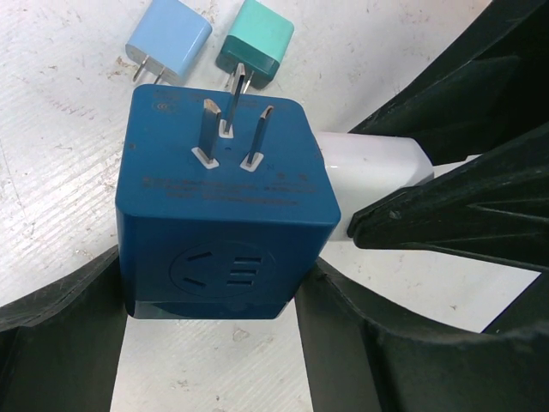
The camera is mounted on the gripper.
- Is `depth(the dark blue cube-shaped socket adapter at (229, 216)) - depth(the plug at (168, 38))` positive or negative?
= negative
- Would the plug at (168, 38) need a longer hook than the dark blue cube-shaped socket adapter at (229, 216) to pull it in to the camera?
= yes
